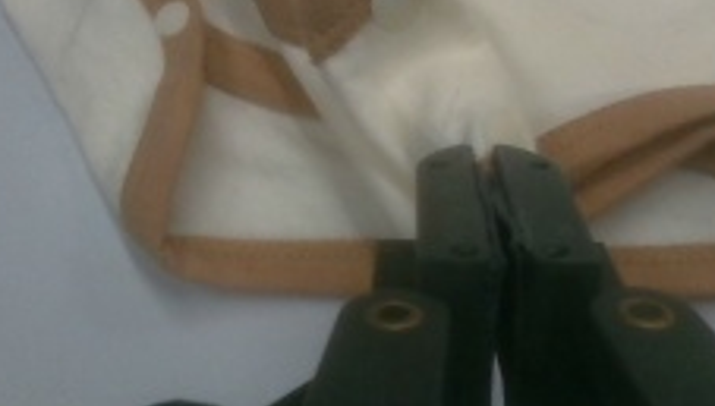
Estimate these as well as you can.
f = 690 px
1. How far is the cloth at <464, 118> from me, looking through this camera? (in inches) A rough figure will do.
5 inches
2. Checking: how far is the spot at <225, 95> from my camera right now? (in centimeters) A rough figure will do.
15 centimeters
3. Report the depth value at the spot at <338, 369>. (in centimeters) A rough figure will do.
6 centimeters
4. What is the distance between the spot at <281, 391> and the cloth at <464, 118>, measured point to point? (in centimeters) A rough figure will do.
6 centimeters
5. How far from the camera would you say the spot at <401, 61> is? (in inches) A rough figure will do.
5 inches
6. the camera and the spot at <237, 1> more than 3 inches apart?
Yes
